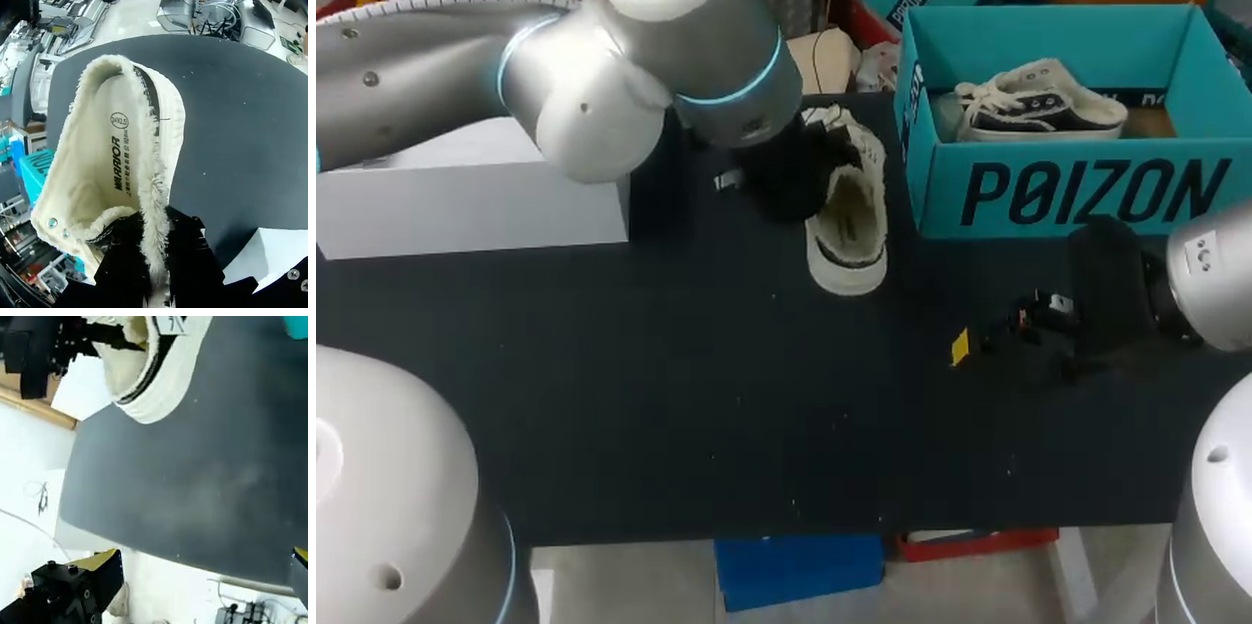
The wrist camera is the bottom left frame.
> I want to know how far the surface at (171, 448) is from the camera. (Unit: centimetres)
41.9cm
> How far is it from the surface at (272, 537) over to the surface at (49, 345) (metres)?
0.326m
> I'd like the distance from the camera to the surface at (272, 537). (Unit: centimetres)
24.2cm
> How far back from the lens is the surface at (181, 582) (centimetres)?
117.0cm
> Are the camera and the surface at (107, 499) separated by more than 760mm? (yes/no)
no
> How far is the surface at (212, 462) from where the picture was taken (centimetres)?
34.2cm
